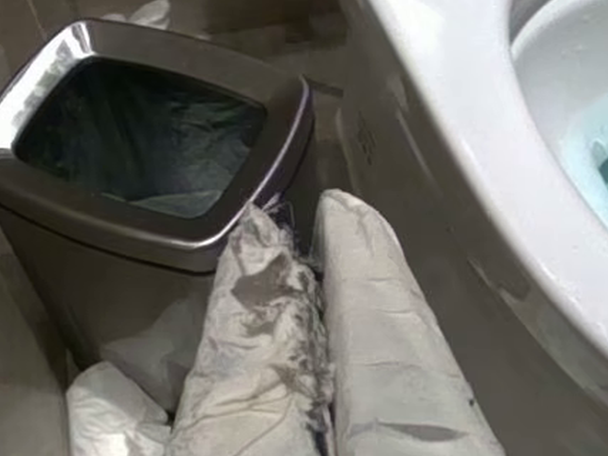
Which object, point (50, 362) or point (201, 10), has more distance to the camera?
point (201, 10)
How far is the waste bin at (147, 170) from where the picture was taken (cm)?
76.7
Is point (541, 197) nearer to the camera than point (86, 255), or the other way round?
point (541, 197)
How far does the camera sit from point (241, 153) (cm)?
72.3
Check whether the distance from the camera to point (467, 106) exceeds 92cm. Yes or no?
No
